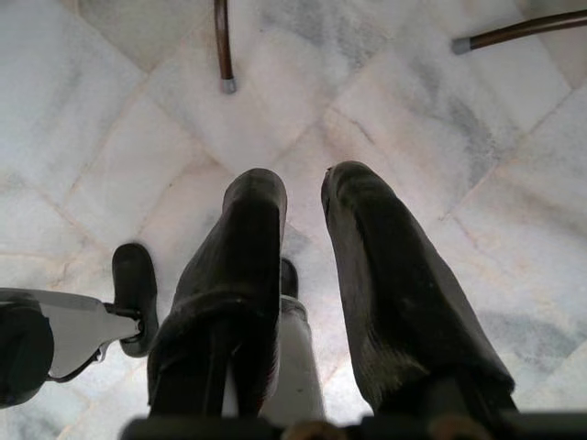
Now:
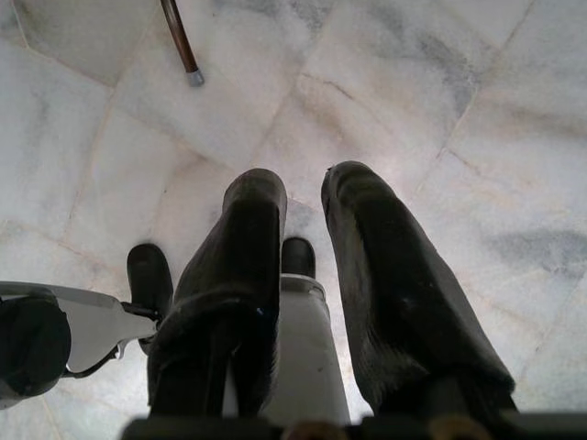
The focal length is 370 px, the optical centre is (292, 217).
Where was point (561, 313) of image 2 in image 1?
[523, 402]
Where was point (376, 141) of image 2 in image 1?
hidden
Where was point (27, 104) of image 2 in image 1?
[62, 68]
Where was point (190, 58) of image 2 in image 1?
[228, 65]
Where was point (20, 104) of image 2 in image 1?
[55, 66]
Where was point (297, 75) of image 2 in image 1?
[326, 107]
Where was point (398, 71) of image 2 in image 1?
[424, 128]
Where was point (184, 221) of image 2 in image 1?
[182, 218]
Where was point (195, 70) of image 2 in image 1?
[230, 77]
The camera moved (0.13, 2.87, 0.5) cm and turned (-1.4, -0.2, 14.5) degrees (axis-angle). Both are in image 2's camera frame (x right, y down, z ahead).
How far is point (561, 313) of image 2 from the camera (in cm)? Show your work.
In image 1: (523, 402)
Lens distortion: small
With the camera's turn undone = (523, 402) rotated by (1.4, 0.2, -14.5) degrees = (560, 328)
Shift in y = 328 - 313 = 15 px
Pixels from centre = 328 - 217 = 111 px
Depth = (focal length × move down - pixels from centre × move ahead) / shift = (370 × 2.87 - 111 × 0.5) / 15 = (1061.9 - 55.5) / 15 = 1006.4 / 15 = 67.1 cm
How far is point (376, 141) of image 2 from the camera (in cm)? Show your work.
In image 1: hidden, so can't triangulate
Depth by eye ≈ 64.8 cm
